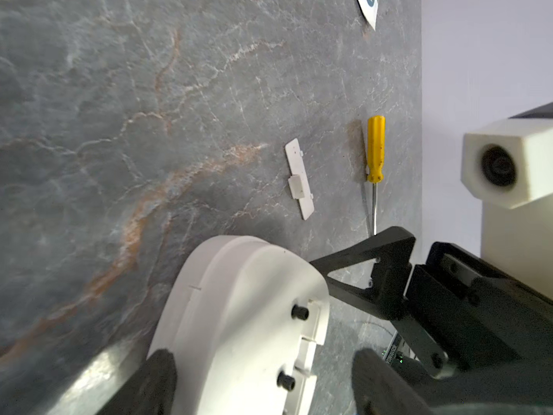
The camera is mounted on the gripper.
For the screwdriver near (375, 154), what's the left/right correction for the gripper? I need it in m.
About 0.127 metres to the right, I think.
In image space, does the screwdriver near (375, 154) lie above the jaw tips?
Yes.
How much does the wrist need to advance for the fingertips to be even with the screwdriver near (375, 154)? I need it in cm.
22.1 centimetres.
